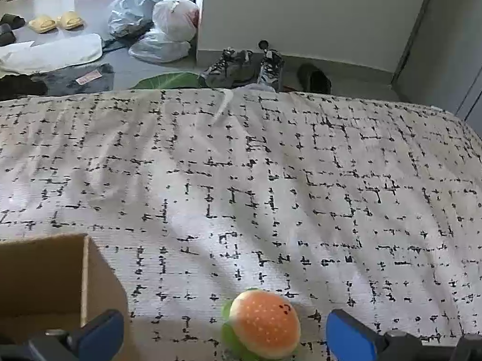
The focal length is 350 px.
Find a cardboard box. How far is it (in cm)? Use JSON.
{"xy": [11, 289], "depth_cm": 20.9}
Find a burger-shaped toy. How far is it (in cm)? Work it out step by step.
Pixel: (260, 329)
Edge pixels: (223, 326), (300, 326)
Size in pixels = 300 - 223 = 77 px
Physical size: about 5.6 cm
Depth = focal length * physical size / size in pixels = 350 * 5.6 / 77 = 25.5 cm
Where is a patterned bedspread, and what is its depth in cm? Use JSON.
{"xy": [381, 212], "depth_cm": 35.6}
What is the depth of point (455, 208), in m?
0.36
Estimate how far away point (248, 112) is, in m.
0.42
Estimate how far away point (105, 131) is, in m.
0.38
